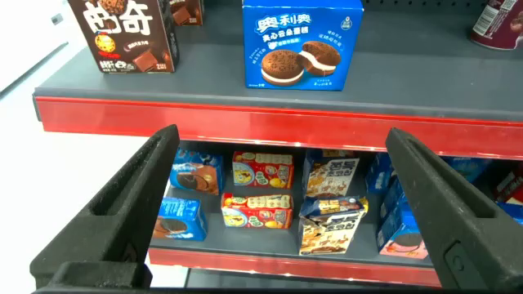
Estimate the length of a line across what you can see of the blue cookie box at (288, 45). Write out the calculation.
Actual size ≈ 10.4 cm
Endpoints: (243, 45), (355, 45)
Apparent size = 355 − 243 = 112 px
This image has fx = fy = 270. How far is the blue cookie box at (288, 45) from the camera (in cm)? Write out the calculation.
Distance from the camera = focal length × actual size / apparent size = 270 × 10.4 / 112 = 25.1 cm
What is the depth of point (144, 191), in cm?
9.1
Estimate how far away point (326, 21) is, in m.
0.235
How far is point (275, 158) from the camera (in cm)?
60.3
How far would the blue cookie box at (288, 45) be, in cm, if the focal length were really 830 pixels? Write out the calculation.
Distance from the camera = focal length × actual size / apparent size = 830 × 10.4 / 112 = 77.1 cm
